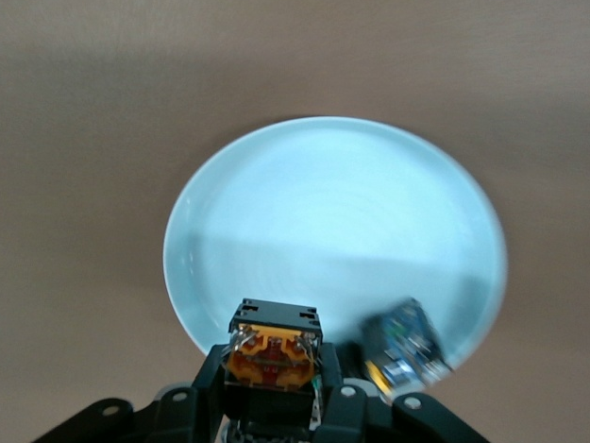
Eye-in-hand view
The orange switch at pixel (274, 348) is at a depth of 14 cm.
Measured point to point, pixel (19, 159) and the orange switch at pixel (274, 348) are 19 cm apart.
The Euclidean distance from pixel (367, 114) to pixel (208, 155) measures 9 cm.
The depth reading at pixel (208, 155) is 20 cm.
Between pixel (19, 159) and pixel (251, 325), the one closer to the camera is pixel (251, 325).
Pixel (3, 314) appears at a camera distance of 26 cm.
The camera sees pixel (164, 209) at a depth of 21 cm.
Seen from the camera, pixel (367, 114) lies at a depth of 18 cm.
